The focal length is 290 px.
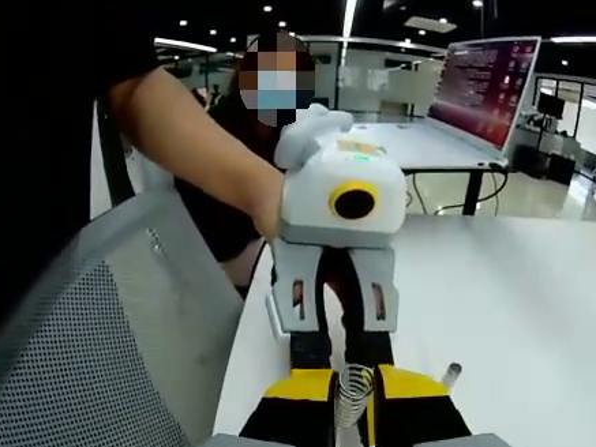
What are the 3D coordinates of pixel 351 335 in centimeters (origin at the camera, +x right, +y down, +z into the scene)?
(3.1, 6.9, 16.7)

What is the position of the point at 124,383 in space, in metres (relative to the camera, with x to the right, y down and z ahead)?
(-0.144, 0.119, 0.173)

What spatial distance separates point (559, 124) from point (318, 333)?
653.1 cm

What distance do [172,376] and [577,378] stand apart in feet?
1.39

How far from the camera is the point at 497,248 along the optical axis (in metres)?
0.43

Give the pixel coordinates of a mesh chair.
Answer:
(77, 386)

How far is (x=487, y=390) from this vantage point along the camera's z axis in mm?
199

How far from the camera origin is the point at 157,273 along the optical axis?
0.25 m

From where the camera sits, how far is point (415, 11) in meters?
3.81

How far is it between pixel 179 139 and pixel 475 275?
424 millimetres

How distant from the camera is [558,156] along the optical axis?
325.4 centimetres

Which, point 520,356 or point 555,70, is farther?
point 555,70

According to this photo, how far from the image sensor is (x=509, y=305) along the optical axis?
0.30 meters

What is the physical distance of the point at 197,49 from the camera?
495.4 centimetres

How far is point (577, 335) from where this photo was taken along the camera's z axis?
0.720 feet

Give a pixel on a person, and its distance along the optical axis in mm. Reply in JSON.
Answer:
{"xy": [224, 153], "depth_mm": 257}

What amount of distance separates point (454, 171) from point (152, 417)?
496 mm

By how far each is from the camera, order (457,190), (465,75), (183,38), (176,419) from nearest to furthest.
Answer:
(176,419), (465,75), (457,190), (183,38)

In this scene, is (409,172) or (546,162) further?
(546,162)
